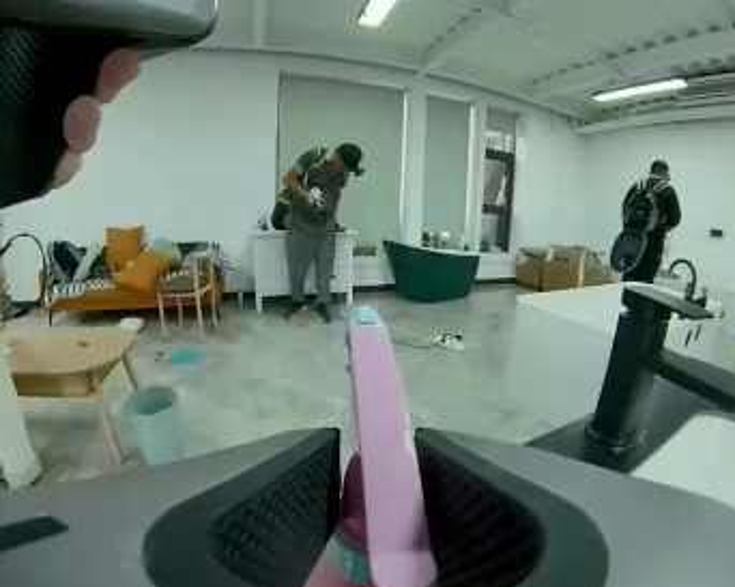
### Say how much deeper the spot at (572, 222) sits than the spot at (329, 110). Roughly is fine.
1.4 m

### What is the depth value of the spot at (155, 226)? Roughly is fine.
3.1 m

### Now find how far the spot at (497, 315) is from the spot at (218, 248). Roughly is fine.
3.1 m

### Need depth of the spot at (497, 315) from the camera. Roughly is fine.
3.3 m

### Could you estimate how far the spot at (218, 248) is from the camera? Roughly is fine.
3.3 m

